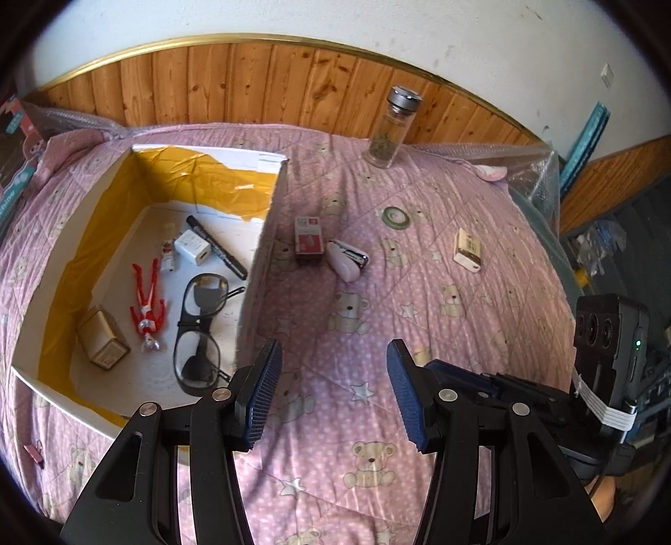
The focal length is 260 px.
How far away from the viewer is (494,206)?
0.605 m

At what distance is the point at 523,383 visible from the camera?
152 mm

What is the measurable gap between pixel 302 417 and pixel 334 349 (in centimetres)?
8.7

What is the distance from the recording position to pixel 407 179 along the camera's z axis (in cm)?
53.2

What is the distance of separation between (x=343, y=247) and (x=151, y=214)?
298 mm

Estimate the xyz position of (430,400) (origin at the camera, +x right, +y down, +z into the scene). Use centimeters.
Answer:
(3.3, 4.1, 7.5)

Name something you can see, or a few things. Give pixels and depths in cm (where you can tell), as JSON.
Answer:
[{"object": "box", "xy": [260, 235]}, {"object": "bed", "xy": [461, 319], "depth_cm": 36.0}, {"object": "stapler", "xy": [347, 260], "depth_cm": 33.9}]

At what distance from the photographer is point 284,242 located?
1.169 feet

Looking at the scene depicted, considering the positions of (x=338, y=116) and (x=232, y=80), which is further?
(x=338, y=116)

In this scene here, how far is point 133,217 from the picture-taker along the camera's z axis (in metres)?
0.293

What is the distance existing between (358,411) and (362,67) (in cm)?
64.7

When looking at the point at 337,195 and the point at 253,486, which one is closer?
the point at 253,486

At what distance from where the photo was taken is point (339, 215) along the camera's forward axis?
1.320ft

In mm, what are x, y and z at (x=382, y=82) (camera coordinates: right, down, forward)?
(118, -459, 474)

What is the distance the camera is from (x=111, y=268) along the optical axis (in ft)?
0.839

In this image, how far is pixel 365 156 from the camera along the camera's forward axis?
21.18 inches

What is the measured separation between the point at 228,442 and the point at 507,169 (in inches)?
39.83

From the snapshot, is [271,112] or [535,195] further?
[535,195]
